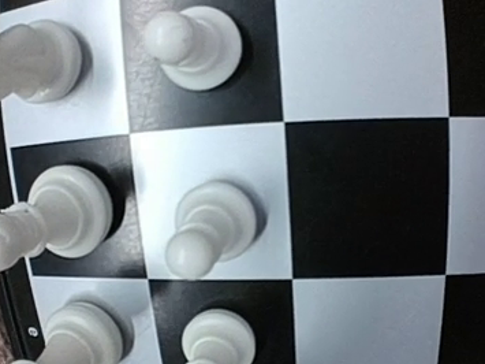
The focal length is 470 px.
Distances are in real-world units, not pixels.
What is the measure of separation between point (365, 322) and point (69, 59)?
3.20 inches

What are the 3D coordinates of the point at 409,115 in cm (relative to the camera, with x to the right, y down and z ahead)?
(3.1, -1.3, 8.3)

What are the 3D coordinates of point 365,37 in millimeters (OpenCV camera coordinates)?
(23, -27, 82)

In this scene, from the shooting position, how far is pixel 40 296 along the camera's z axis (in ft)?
0.348

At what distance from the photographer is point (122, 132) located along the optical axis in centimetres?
9.4

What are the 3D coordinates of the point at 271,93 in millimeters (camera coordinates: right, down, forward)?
(5, -17, 87)

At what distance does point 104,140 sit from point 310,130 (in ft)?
0.139

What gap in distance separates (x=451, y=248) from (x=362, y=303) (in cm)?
2.1

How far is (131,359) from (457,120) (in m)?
0.089

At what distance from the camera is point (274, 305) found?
0.095 meters

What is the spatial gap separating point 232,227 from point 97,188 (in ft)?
0.098

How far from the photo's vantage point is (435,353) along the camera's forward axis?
91 millimetres

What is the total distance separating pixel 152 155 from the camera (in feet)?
0.308

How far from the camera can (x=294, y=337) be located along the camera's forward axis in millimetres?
96

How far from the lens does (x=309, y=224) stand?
91 millimetres

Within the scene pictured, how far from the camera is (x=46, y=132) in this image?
0.097 m

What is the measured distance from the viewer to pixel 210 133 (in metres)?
0.091

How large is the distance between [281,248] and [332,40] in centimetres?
4.2
